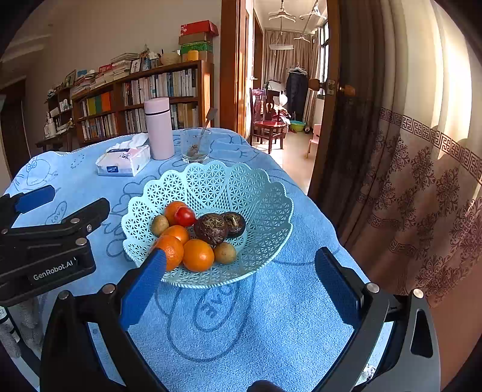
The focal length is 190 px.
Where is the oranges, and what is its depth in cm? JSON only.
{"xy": [197, 255], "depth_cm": 18.3}
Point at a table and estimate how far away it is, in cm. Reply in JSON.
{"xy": [271, 316], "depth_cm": 15.1}
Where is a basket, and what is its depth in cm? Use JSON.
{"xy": [265, 193], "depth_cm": 26.5}
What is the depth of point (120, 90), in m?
1.13
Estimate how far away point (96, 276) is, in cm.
17.3
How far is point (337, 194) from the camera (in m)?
1.00
